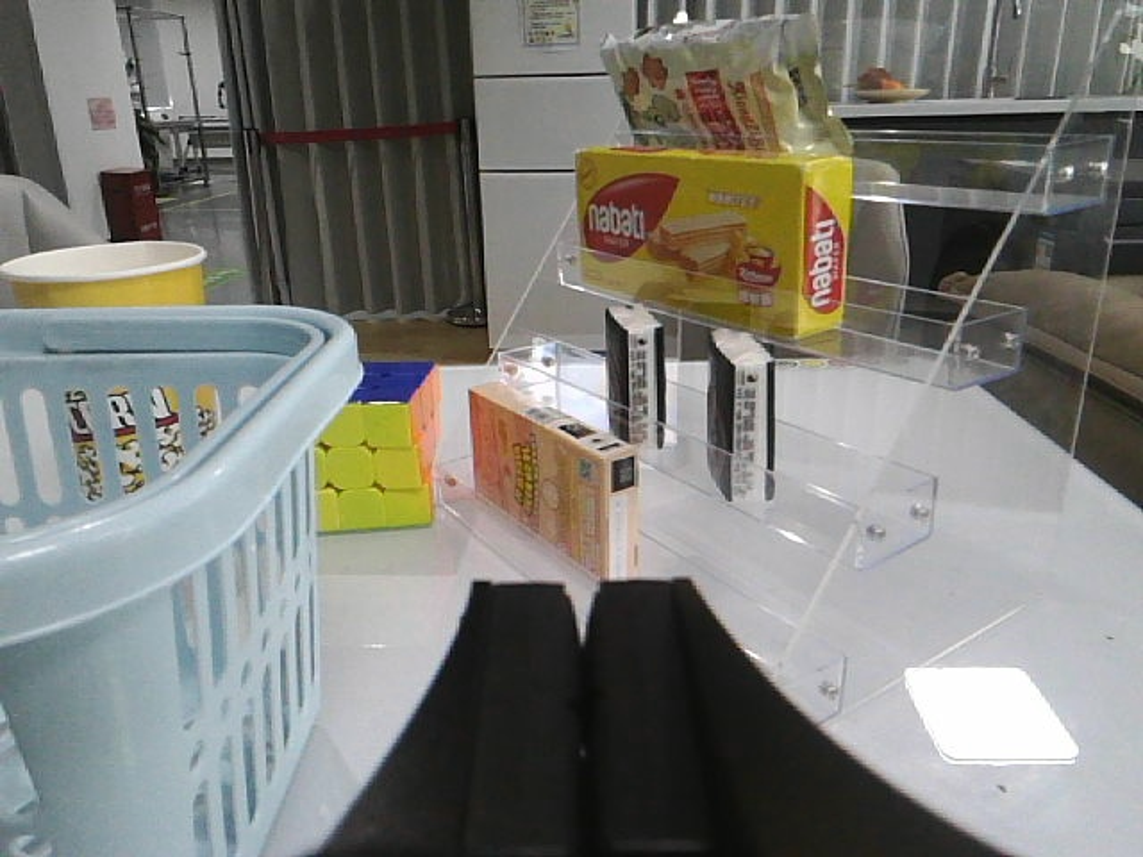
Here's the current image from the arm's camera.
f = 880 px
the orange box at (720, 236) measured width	0.092 m
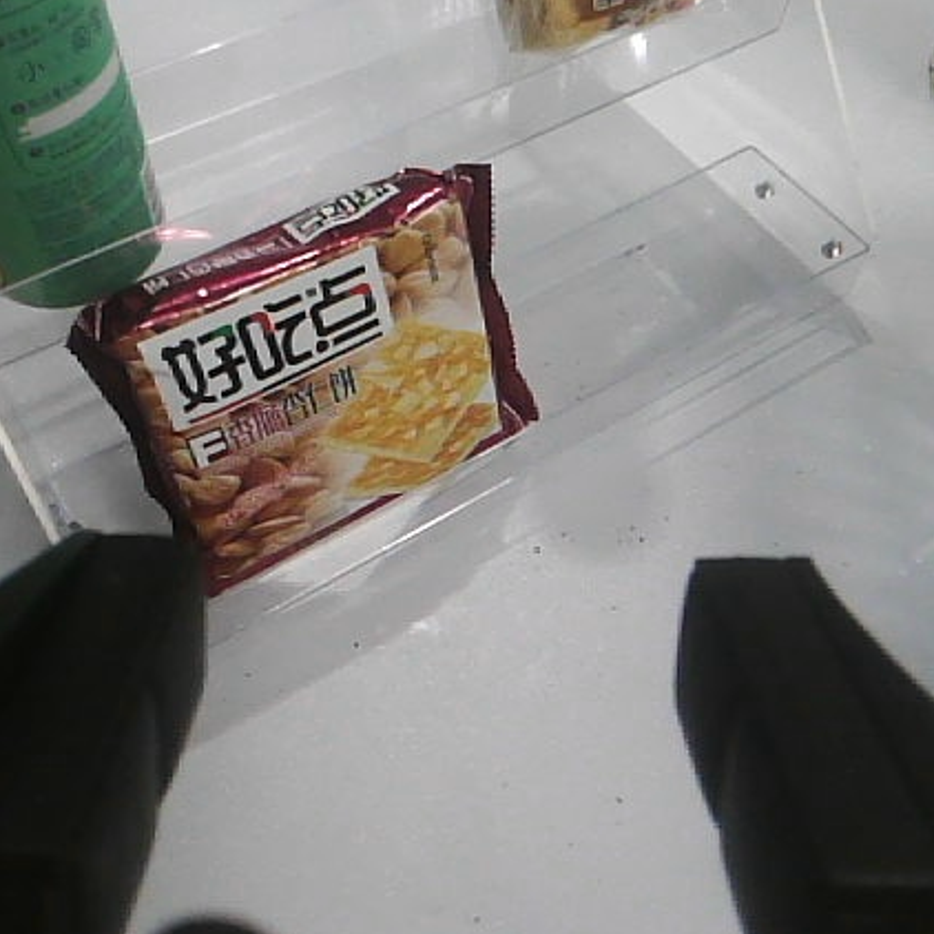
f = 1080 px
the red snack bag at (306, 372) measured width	0.133 m
